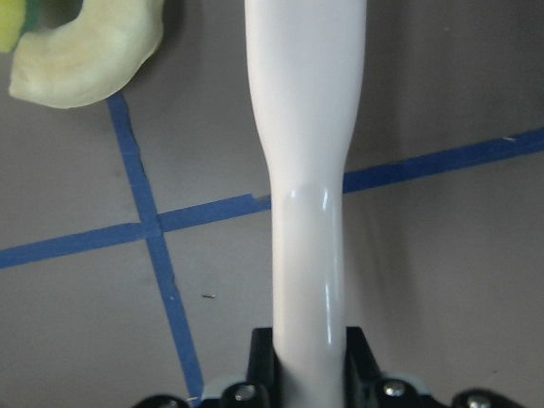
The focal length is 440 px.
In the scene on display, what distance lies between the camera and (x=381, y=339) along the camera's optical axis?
0.727 ft

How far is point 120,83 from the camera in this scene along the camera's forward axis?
0.641 ft

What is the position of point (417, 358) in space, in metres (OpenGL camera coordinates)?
(0.073, -0.078, -0.221)

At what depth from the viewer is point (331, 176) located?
139 mm

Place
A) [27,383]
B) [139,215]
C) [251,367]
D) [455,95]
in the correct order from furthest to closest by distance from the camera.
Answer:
[27,383] → [139,215] → [455,95] → [251,367]

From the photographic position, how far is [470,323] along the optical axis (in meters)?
0.216

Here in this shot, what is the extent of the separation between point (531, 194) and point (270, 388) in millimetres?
156

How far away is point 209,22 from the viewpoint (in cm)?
20.3

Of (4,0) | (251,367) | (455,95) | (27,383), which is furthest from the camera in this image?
(27,383)

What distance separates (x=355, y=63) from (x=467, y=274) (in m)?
0.127

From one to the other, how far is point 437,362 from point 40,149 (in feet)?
0.747

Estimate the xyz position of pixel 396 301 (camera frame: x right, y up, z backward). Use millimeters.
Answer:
(62, -48, -217)

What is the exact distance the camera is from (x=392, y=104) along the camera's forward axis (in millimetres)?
201

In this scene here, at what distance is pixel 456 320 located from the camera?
8.50 inches

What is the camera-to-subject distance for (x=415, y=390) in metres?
0.113

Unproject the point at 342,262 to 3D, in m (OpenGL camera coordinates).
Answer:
(0.023, -0.019, -0.142)

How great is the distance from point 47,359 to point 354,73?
22.3 cm

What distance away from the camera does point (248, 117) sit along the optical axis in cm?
20.9

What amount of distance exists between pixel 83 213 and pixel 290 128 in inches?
5.50

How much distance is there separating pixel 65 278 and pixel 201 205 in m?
0.085

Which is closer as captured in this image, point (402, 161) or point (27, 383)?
point (402, 161)

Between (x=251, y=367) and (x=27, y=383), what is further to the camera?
(x=27, y=383)

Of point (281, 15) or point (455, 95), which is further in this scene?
point (455, 95)
